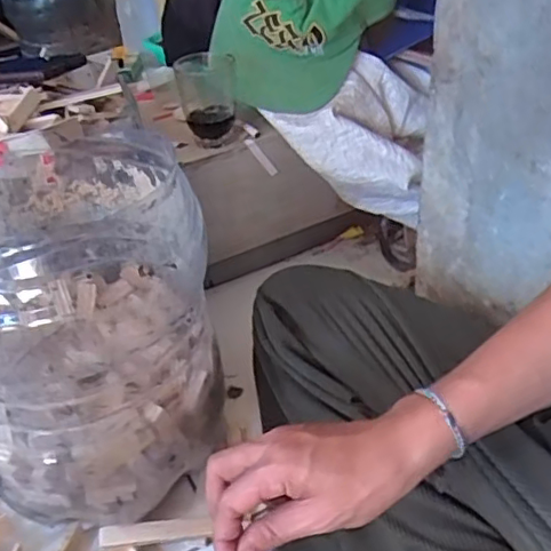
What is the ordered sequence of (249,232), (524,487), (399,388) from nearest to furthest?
(524,487) → (399,388) → (249,232)

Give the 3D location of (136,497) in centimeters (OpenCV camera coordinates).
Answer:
(-11.6, 18.5, 53.8)

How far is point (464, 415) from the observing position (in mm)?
418

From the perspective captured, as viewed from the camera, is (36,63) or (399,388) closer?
(399,388)

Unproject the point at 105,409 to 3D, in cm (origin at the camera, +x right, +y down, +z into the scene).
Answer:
(-13.0, 10.3, 48.9)

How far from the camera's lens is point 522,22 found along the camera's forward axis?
20.39 inches

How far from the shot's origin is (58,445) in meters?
0.496

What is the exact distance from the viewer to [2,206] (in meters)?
0.599

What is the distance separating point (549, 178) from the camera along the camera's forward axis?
55.7 centimetres

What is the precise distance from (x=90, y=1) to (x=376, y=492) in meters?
1.072

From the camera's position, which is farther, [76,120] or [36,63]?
[36,63]

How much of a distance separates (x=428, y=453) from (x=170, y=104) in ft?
1.965

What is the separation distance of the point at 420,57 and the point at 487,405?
52.6 cm

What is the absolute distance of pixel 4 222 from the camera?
60.7cm

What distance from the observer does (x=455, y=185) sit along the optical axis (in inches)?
26.16

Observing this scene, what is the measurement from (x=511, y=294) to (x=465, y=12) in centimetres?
27.1

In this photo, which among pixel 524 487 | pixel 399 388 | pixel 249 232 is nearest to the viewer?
pixel 524 487

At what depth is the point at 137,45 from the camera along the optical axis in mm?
1051

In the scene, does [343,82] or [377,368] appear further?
[343,82]

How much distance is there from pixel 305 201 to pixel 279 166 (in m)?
0.070

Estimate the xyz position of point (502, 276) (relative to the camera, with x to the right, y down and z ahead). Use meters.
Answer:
(0.223, 0.000, 0.650)

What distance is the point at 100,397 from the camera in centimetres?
48.4

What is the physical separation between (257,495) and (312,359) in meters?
0.184
